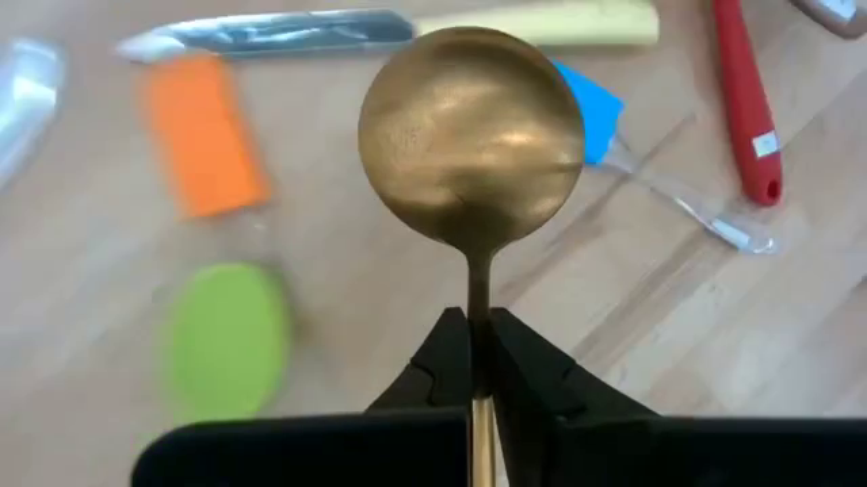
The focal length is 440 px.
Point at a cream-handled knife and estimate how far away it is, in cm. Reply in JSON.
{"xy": [598, 22], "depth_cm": 18.7}
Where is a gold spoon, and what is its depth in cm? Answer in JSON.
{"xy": [470, 134], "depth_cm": 9.1}
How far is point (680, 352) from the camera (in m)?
0.22
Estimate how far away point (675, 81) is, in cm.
21.0
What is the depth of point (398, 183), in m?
0.09
